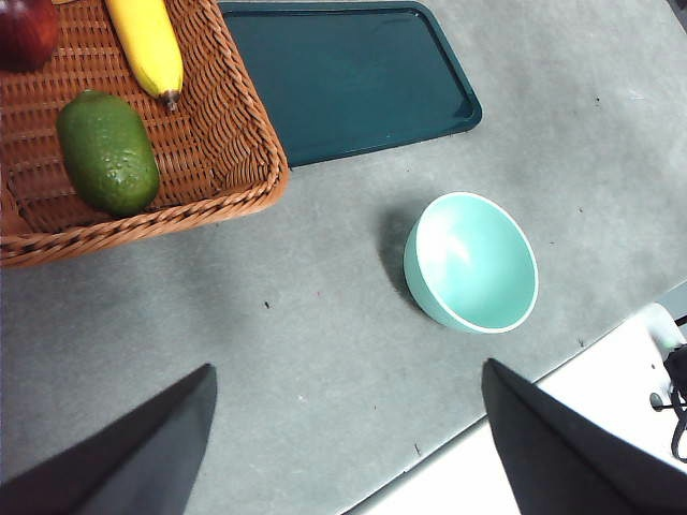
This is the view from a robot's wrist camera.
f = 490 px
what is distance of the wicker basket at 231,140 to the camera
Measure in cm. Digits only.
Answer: 35.7
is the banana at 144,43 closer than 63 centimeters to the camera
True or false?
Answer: True.
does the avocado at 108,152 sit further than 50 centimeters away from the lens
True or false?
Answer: False.
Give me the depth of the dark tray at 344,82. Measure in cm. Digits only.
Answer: 47.1
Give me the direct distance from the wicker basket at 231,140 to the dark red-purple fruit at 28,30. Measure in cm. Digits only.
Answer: 13.7
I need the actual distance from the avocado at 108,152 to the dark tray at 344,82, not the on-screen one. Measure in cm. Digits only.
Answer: 25.2
